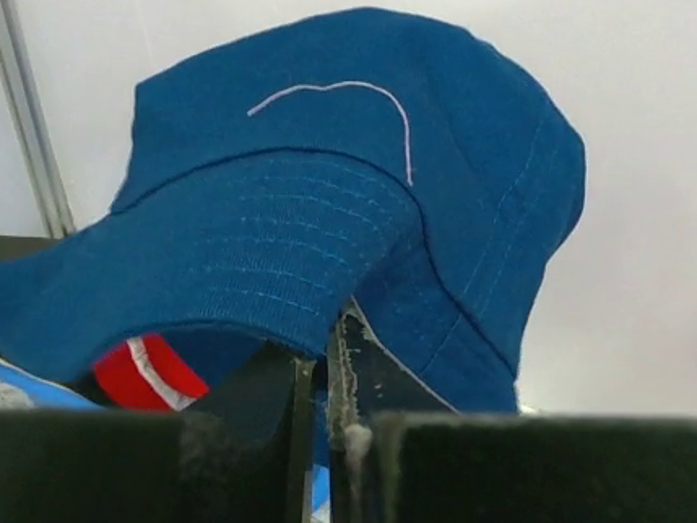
Input: in the picture how much farther away the point at (592, 159) is than the point at (293, 403)
Answer in cm.
Output: 48.1 centimetres
Input: What's the depth to the point at (681, 345) (cm)?
Output: 64.5 centimetres
Input: What's the camera's distance to the point at (683, 350) (cm)?
Output: 64.8 centimetres
Input: Judging from the image, how far is the point at (681, 345) from the point at (293, 403) (cm)?
Output: 65.9 centimetres
Input: Next, the distance between the point at (169, 52) and the point at (653, 202). Answer in cm.
Output: 51.8 centimetres
Input: The point at (109, 0): less than 51 centimetres from camera?
Output: no
Input: How far does the camera sit from the point at (653, 202) (cm)?
Output: 56.5 centimetres
